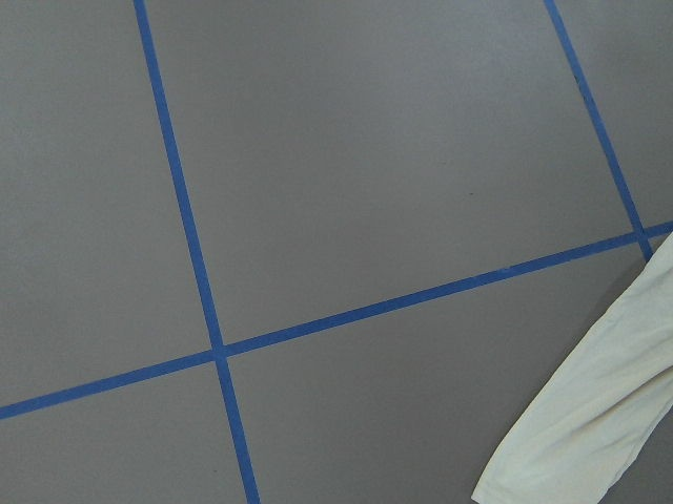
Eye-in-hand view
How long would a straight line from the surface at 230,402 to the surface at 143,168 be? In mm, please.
222 millimetres.
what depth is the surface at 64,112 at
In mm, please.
449 millimetres.
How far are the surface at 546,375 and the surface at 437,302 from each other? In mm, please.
112 millimetres.
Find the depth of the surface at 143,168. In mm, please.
443 millimetres.
